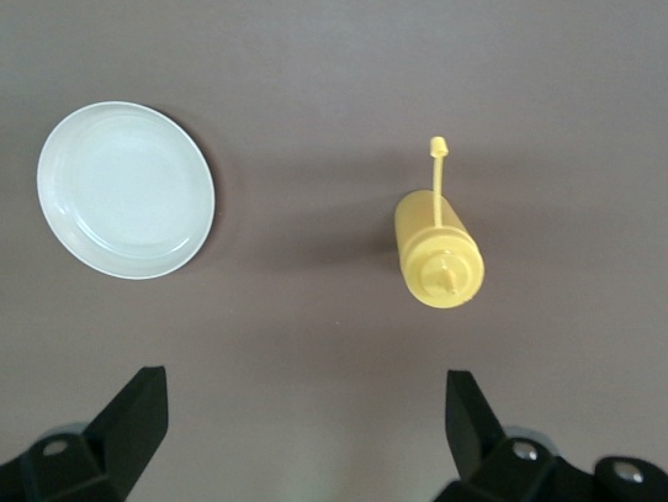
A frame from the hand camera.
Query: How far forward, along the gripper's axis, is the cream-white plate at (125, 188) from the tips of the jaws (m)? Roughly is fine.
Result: approximately 0.38 metres
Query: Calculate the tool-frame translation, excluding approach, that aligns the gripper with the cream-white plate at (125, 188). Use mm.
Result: left by 230 millimetres, up by 39 millimetres
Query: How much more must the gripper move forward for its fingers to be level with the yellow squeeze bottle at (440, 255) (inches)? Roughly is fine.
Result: approximately 8 inches
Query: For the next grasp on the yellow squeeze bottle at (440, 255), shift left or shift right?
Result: right
